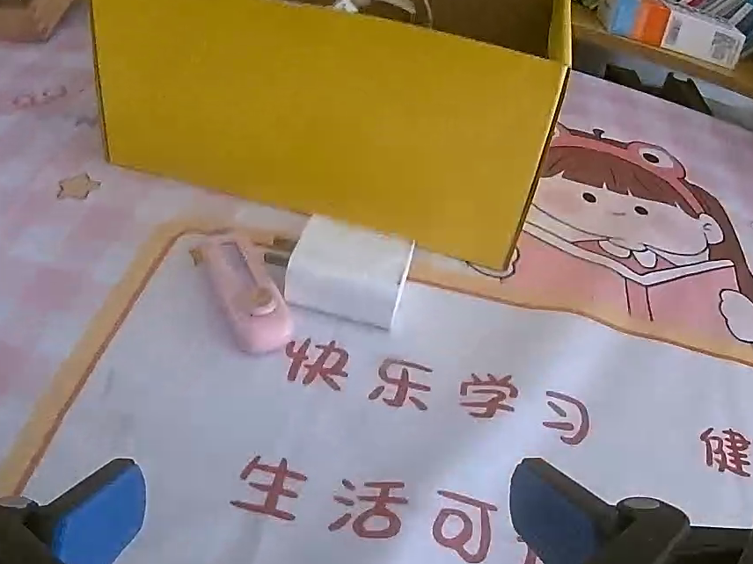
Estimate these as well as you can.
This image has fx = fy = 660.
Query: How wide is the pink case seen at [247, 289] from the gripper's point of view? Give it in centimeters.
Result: Somewhere near 2.7 centimeters.
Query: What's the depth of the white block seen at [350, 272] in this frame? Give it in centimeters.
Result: The white block seen at [350, 272] sits about 28.5 centimeters away.
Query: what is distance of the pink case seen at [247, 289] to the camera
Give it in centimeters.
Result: About 28.6 centimeters.
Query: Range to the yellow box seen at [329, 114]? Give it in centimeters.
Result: Approximately 30.5 centimeters.
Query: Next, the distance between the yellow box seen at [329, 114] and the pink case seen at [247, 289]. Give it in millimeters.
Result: ~94 millimeters
